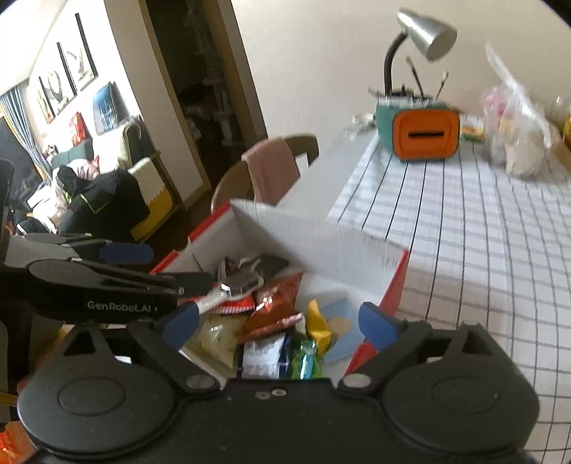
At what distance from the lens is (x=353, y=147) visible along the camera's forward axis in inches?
26.96

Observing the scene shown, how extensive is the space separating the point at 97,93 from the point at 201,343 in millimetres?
2173

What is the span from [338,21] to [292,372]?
41.91 inches

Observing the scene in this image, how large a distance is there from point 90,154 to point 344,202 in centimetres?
240.7

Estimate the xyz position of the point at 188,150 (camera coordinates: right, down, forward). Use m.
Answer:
(-0.754, -0.761, 1.990)

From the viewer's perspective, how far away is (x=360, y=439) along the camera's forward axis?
1.54 inches

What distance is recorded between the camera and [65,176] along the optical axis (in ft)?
4.945

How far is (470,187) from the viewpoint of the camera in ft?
1.523

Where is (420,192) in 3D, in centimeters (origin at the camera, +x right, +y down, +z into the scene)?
(28.8, -10.5, 48.7)

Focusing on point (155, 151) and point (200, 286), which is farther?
point (155, 151)

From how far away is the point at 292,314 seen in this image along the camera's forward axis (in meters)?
0.287

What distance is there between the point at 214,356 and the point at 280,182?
0.566 metres

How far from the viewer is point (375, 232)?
436mm

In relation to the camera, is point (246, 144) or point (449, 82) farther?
point (246, 144)

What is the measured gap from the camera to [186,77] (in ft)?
7.989

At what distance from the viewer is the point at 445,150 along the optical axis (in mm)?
523

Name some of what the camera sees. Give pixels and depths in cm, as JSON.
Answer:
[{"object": "green wrapper", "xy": [302, 361], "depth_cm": 27.2}]

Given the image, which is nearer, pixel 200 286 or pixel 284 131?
pixel 200 286
